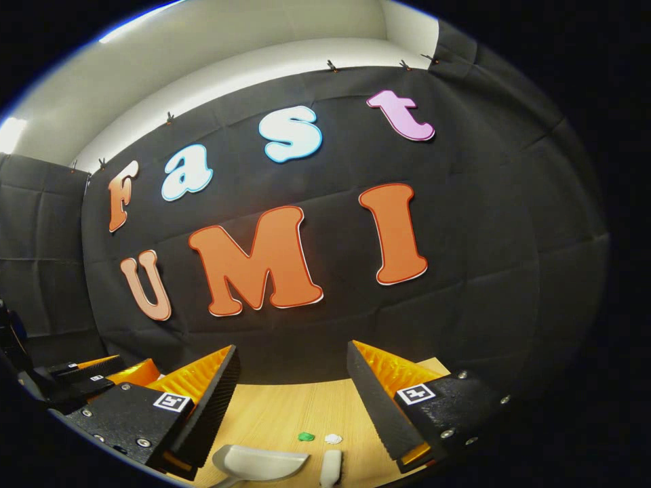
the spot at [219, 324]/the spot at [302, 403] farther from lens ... the spot at [219, 324]
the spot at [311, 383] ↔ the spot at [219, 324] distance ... 0.384m
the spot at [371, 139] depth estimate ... 0.605m
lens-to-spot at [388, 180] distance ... 0.593m
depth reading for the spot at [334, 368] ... 0.596m
